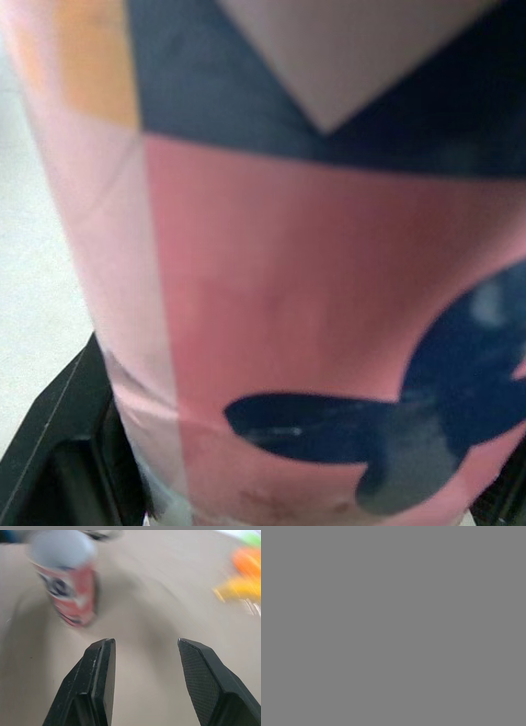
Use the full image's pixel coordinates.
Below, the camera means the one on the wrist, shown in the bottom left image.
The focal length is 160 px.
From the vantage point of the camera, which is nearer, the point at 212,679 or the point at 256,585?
the point at 212,679

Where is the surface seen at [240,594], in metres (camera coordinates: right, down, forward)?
(0.231, -0.072, 0.328)

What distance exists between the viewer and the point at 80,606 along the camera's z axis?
0.231 m

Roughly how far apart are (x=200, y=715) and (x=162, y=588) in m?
0.301

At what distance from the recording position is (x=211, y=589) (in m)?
0.341

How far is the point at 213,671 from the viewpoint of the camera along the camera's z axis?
64 mm

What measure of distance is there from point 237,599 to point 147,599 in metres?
0.183

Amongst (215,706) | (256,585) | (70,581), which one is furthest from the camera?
(256,585)

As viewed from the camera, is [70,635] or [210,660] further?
[70,635]

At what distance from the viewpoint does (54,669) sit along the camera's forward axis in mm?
220

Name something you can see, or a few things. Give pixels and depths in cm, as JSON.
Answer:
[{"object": "blurred tube", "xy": [69, 583], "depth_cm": 18.7}]

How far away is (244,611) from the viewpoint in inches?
11.51

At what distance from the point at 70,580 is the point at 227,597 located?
302mm

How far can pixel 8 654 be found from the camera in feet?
0.779

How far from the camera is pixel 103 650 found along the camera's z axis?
75mm

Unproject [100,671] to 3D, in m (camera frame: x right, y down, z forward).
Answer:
(-0.012, 0.018, 0.064)

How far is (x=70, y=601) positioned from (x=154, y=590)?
0.614 feet

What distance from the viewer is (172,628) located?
0.871 ft
